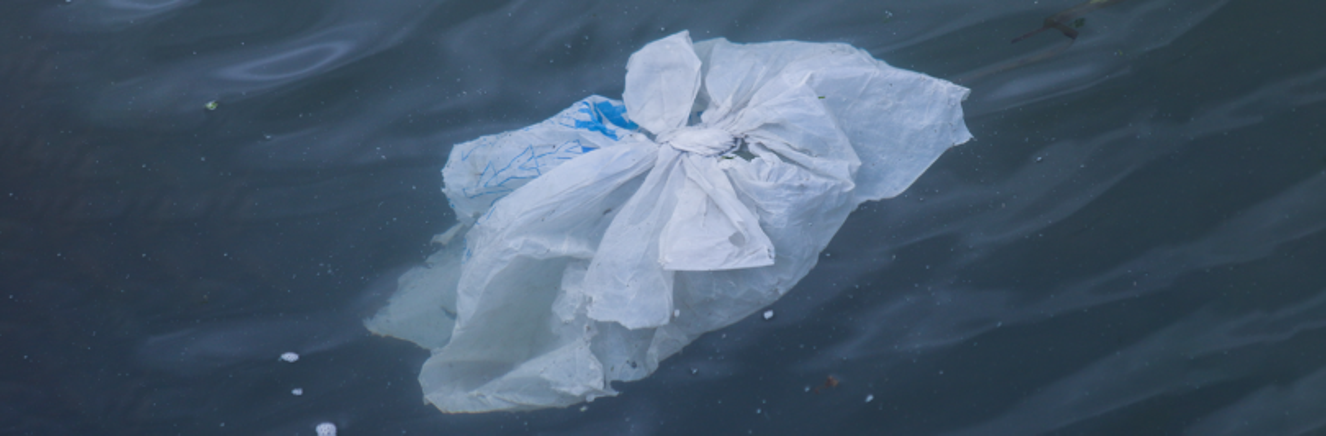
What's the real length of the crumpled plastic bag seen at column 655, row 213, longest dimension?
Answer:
That's around 360 mm.
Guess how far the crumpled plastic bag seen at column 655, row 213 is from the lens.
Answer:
The depth is 467 mm.
